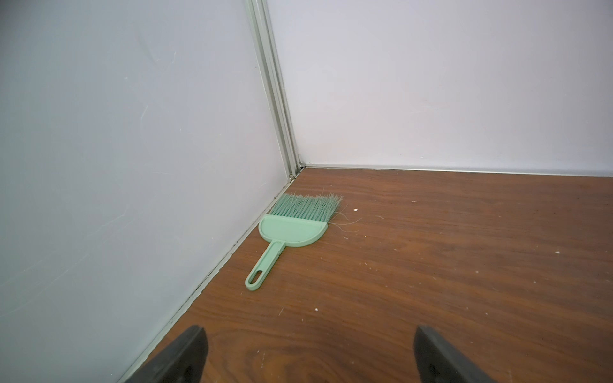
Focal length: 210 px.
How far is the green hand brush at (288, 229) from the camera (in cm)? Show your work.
Real size ≈ 18.9 cm
Opposite edges: (245, 281), (318, 195)
Size in the image = √((318 − 245)² + (281 − 195)²) = 113 px
Depth = focal length × real size ÷ size in the image = 210 × 18.9 ÷ 113 = 35.1 cm
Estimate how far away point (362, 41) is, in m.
0.373
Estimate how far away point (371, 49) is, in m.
0.375
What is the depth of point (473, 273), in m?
0.242
